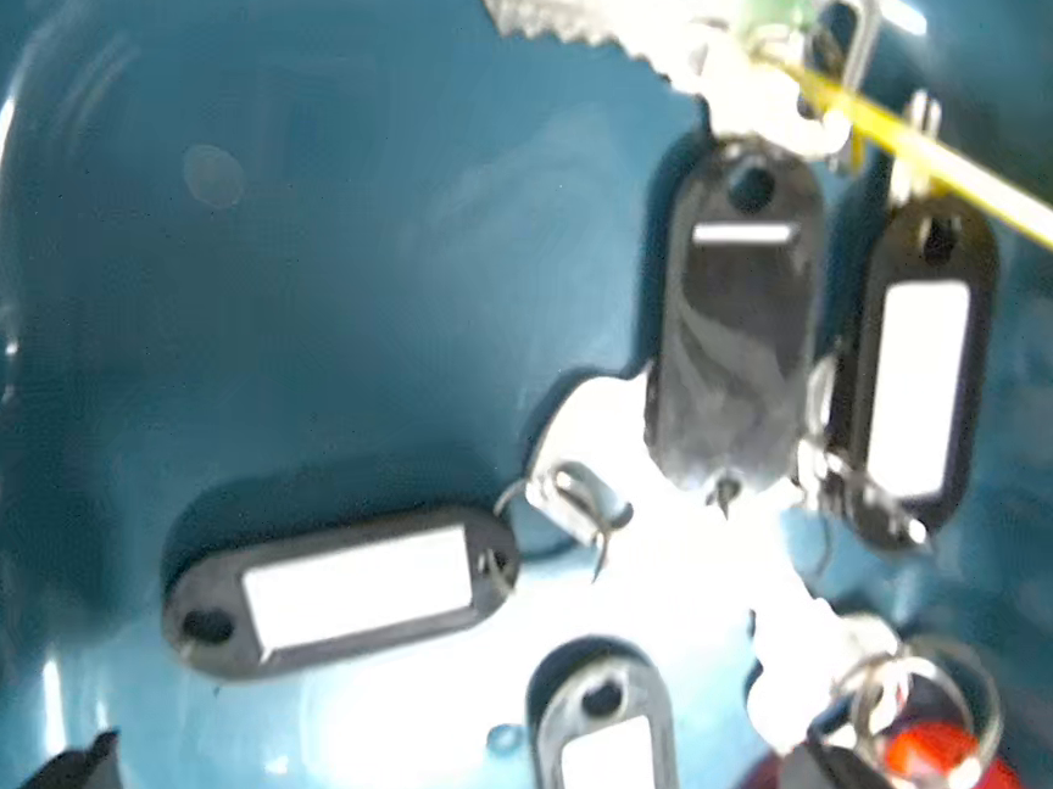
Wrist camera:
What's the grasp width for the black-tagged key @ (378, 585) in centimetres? 1.8 cm
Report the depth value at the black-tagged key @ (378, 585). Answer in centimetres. 11.3 cm
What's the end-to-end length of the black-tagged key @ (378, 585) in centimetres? 5.0 cm
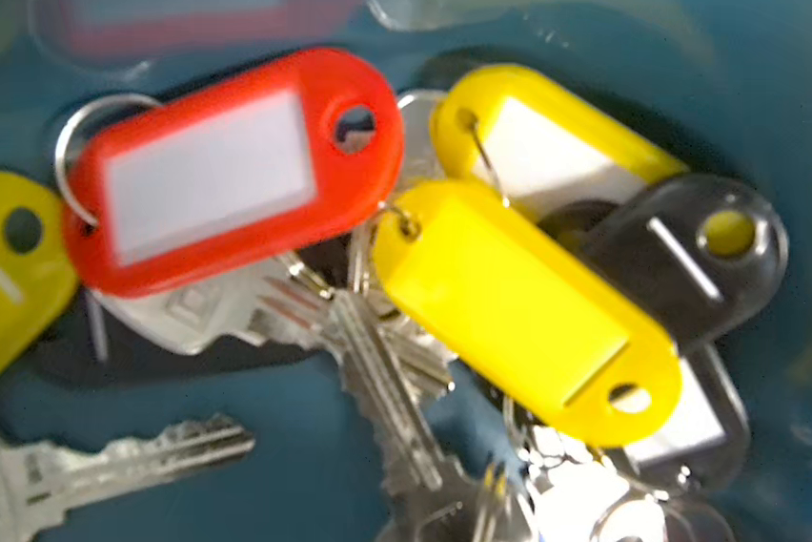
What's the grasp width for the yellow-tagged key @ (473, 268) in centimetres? 1.9 cm
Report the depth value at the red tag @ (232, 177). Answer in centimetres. 7.9 cm
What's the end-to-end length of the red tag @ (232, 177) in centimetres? 4.7 cm
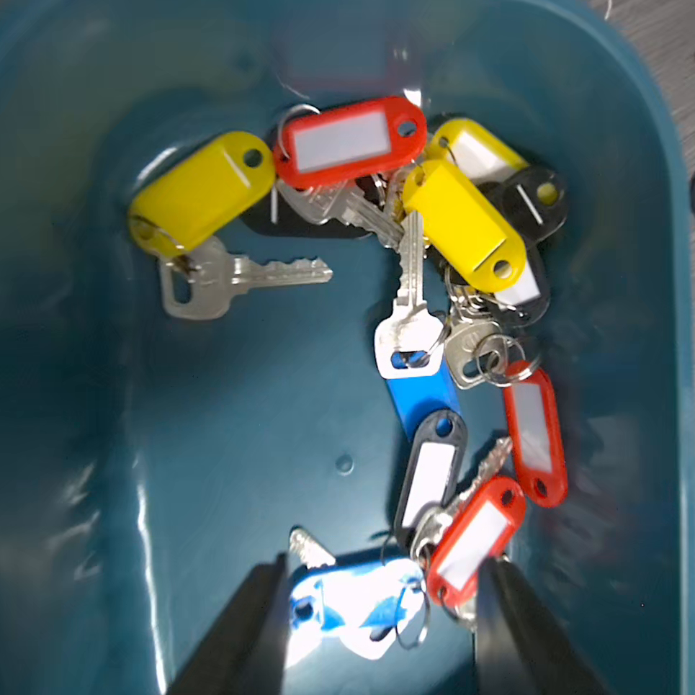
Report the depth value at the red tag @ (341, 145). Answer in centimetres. 14.7 cm
